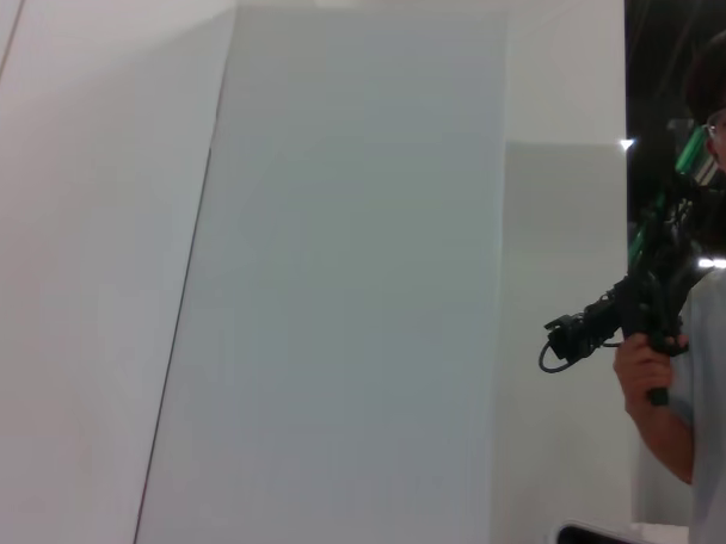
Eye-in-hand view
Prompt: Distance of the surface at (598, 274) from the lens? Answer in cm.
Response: 189.9 centimetres

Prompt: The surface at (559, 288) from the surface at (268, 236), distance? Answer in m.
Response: 1.177 metres

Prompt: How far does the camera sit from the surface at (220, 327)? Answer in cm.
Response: 86.6 centimetres

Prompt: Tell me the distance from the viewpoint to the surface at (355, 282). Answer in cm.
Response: 87.4 centimetres

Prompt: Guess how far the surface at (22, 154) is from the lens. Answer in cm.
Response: 59.5 centimetres

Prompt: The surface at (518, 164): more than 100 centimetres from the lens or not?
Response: Yes

